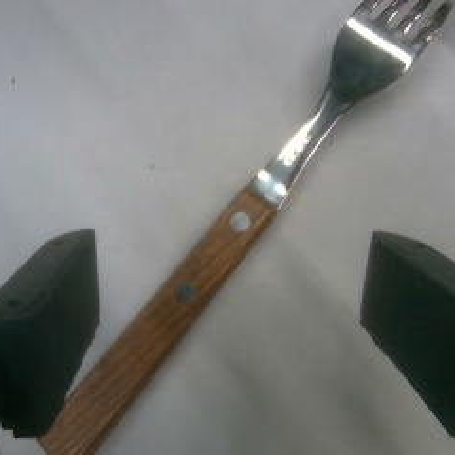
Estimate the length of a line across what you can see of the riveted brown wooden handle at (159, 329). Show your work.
Real size ~ 1.4 cm
Edges: (139, 313), (176, 342)
Size in the image = sqrt((176 - 139)**2 + (342 - 313)**2) = 47 px
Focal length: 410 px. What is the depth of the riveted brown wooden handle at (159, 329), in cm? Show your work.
Depth = focal length * real size / size in the image = 410 * 1.4 / 47 = 12.2 cm
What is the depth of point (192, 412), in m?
0.12
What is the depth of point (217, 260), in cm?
12.3
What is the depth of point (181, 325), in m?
0.12
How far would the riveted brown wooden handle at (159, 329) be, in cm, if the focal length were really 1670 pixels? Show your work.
Depth = focal length * real size / size in the image = 1670 * 1.4 / 47 = 49.7 cm
